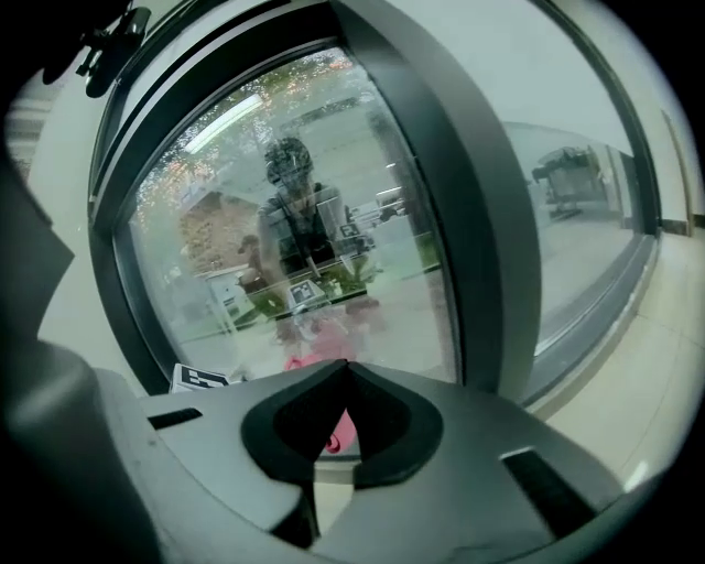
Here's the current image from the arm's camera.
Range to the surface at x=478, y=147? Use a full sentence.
In this image, the depth of the surface at x=478, y=147 is roughly 0.086 m.
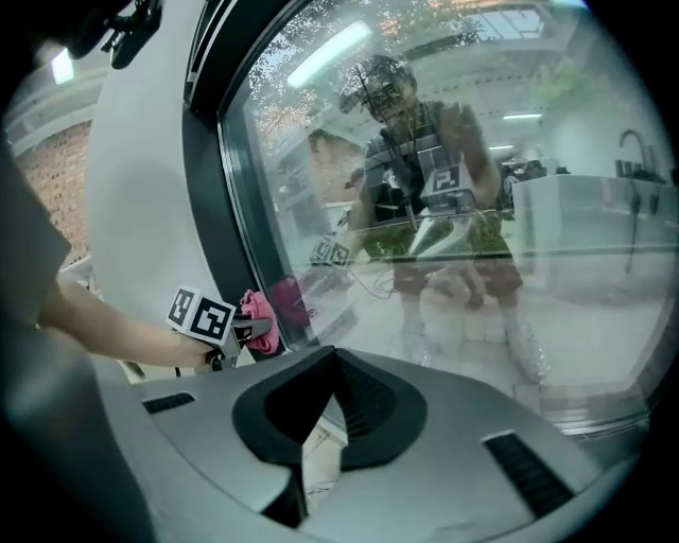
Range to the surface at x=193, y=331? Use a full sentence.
In this image, the depth of the surface at x=193, y=331 is roughly 0.163 m.
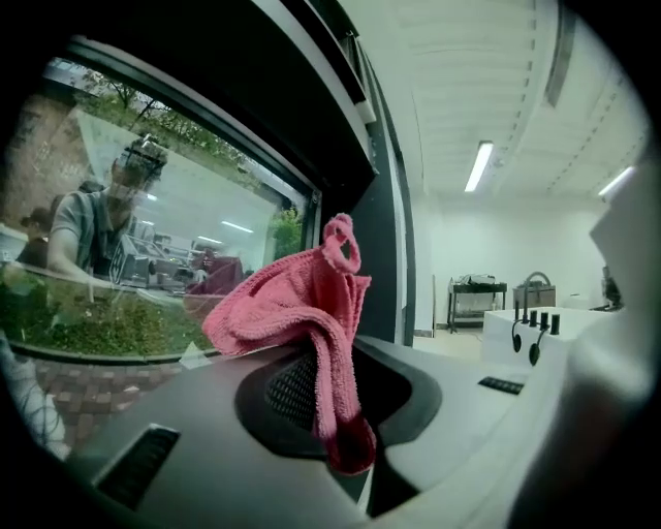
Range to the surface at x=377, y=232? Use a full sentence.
In this image, the depth of the surface at x=377, y=232 is roughly 0.155 m.
